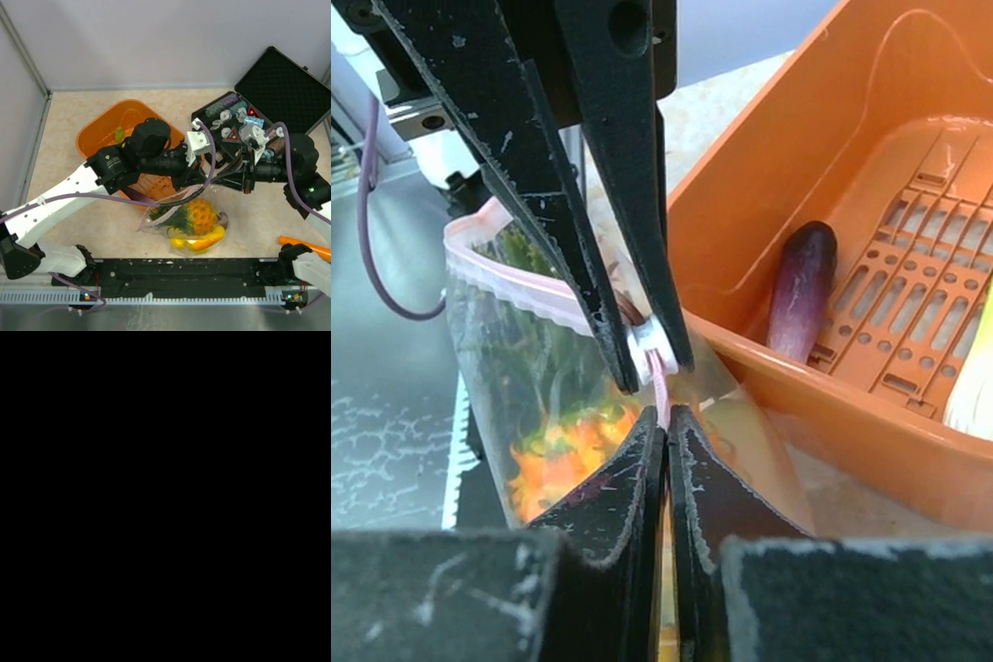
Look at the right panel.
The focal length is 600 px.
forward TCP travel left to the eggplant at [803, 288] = 9.0 inches
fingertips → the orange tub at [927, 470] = 7.4 inches
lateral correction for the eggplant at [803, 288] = right
